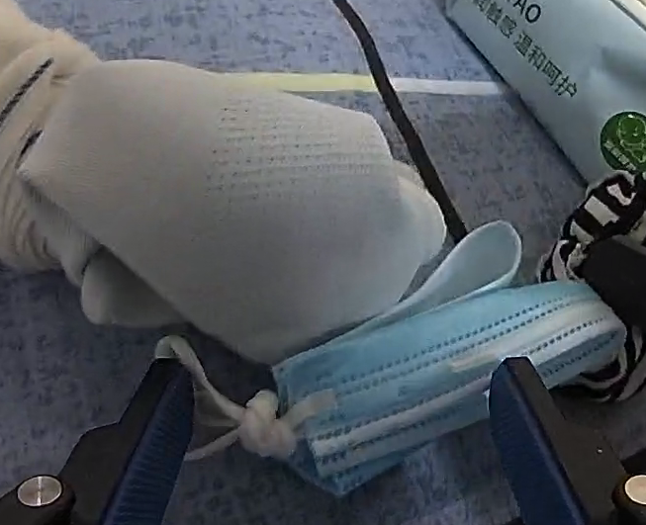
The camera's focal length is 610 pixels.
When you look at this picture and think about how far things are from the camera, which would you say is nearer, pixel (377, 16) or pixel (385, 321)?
Pixel (385, 321)
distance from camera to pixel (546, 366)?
Around 12.8 centimetres
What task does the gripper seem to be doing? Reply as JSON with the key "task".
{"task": "picking up the face mask"}
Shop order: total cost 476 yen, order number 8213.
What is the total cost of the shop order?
476 yen
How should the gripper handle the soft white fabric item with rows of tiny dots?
Gently, without snagging the fabric
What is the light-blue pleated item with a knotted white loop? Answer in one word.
Mask
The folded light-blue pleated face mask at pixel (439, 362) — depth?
Around 12.2 centimetres
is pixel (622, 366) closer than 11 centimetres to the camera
No
